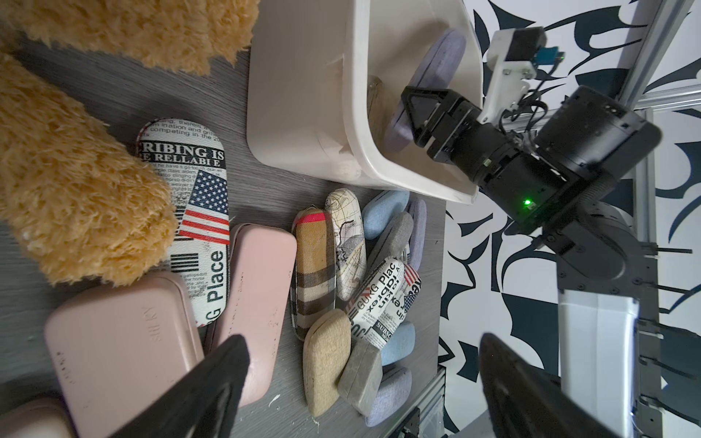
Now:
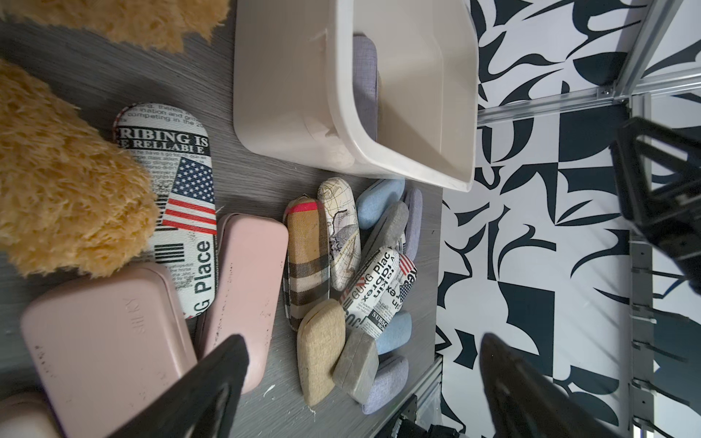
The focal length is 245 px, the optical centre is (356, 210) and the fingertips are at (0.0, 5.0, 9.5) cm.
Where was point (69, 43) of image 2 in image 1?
[99, 63]
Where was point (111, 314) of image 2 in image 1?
[129, 322]
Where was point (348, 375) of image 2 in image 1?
[353, 386]
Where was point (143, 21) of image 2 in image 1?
[177, 49]
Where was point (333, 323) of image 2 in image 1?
[339, 334]
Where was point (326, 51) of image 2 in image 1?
[342, 74]
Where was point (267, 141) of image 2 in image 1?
[279, 154]
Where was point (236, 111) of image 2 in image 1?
[249, 124]
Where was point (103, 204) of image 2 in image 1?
[128, 216]
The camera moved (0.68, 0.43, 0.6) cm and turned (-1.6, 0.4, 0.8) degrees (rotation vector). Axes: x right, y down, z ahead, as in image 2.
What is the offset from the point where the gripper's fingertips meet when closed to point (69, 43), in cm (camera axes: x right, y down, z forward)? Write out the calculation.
Same point in image 1: (99, 63)
Lens distortion: small
Without the rotation = (99, 63) rotated by (1.6, -0.4, -0.8) degrees = (89, 56)
Parallax in x = 89 - 69 = 20 px
Pixels from centre = 89 - 356 = -267 px
Depth = (focal length × move right - pixels from centre × move ahead) / parallax = (245 × 0.68 - (-267) × 0.6) / 20 = (166.6 - (-160.2)) / 20 = 326.8 / 20 = 16.3 cm
Right of the camera ≈ -19.2 cm
Down from the camera ≈ -10.4 cm
From the fingertips = (right, down, depth) - fingertips = (-19.2, -10.4, 16.3) - (0.0, 5.0, 9.5) = (-19.2, -15.4, 6.8) cm
Would the fingertips close on that exact spot? no
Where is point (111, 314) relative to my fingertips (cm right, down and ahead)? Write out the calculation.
Same point in image 1: (129, 322)
Lens distortion: small
Without the rotation = (129, 322) rotated by (1.6, -0.4, -0.8) degrees = (130, 318)
Parallax in x = 130 - 111 = 19 px
Pixels from centre = 130 - 356 = -226 px
Depth = (focal length × move right - pixels from centre × move ahead) / parallax = (245 × 0.68 - (-226) × 0.6) / 19 = (166.6 - (-135.6)) / 19 = 302.2 / 19 = 15.9 cm
Right of the camera ≈ -16.0 cm
Down from the camera ≈ 6.3 cm
From the fingertips = (right, down, depth) - fingertips = (-16.0, 6.3, 15.9) - (0.0, 5.0, 9.5) = (-16.0, 1.3, 6.4) cm
Would the fingertips close on that exact spot? no
